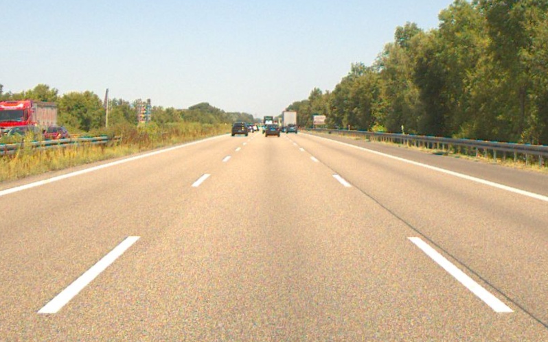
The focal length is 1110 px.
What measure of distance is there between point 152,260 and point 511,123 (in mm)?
52026

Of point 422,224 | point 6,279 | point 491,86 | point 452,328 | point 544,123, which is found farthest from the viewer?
point 491,86

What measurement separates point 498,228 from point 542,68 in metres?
29.3

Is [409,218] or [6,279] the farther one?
[409,218]

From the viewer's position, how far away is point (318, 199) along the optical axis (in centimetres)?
2191

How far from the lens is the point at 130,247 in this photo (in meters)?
13.5

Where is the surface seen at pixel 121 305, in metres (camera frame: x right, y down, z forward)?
(-1.26, 1.05, 9.23)

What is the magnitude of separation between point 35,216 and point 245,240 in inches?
205

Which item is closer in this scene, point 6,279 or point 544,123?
point 6,279

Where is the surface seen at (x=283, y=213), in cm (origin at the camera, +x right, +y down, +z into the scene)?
(16, 68, 1867)

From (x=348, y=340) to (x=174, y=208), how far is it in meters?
12.0

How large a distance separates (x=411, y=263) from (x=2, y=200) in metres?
11.8

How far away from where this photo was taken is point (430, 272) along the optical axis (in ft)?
36.9

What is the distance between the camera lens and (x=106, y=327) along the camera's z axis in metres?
8.24

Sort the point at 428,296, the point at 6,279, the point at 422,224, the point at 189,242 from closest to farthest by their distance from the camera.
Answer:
the point at 428,296 → the point at 6,279 → the point at 189,242 → the point at 422,224

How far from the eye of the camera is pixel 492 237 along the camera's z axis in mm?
14784

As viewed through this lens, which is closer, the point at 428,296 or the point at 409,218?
the point at 428,296

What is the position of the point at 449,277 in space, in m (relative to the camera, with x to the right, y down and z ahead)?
(1.73, 1.00, 10.97)

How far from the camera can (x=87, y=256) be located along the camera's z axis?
1254 centimetres

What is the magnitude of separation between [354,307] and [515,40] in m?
45.7

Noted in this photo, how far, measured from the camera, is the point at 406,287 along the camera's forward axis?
10.3m

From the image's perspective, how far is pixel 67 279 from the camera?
425 inches

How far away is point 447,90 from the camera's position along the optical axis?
3083 inches
